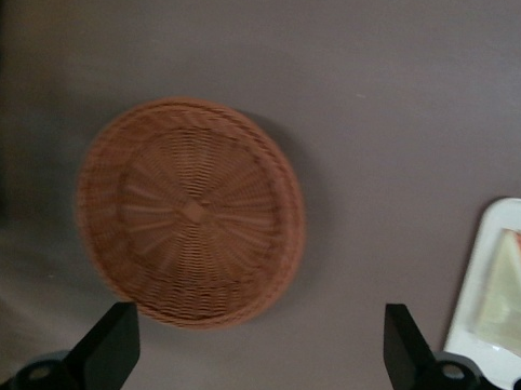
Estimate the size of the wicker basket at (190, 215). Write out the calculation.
True span ≈ 28.8 cm
Edges: (190, 98), (190, 327)
Span in pixels = 327 − 98 = 229 px
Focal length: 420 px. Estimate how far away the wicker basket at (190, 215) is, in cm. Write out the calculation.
Distance from the camera = focal length × true span ÷ span in pixels = 420 × 28.8 ÷ 229 = 52.8 cm
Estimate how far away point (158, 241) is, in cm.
56.3
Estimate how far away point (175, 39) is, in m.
0.523
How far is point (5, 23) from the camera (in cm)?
54.9
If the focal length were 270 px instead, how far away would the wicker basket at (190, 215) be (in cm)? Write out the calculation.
Distance from the camera = focal length × true span ÷ span in pixels = 270 × 28.8 ÷ 229 = 34.0 cm
